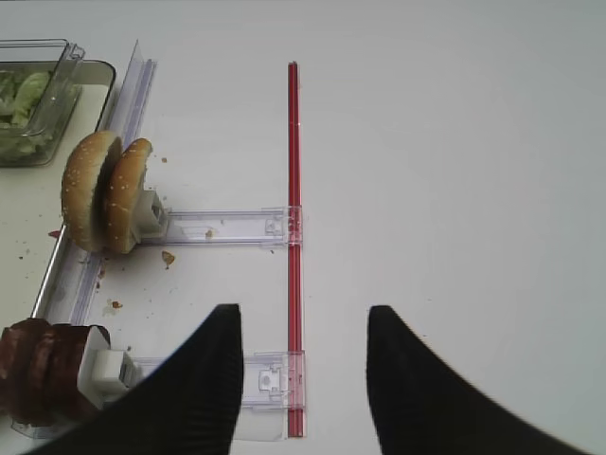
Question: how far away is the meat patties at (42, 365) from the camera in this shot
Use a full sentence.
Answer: The camera sees the meat patties at (42, 365) at a depth of 9.2 inches.

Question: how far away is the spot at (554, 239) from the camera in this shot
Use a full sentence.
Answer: The camera sees the spot at (554, 239) at a depth of 13.9 inches.

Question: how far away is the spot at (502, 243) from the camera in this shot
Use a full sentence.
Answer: The camera sees the spot at (502, 243) at a depth of 13.8 inches.

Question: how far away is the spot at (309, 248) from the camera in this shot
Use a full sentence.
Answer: The camera sees the spot at (309, 248) at a depth of 13.6 inches.

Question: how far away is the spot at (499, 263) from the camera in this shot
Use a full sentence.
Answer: The camera sees the spot at (499, 263) at a depth of 13.4 inches.

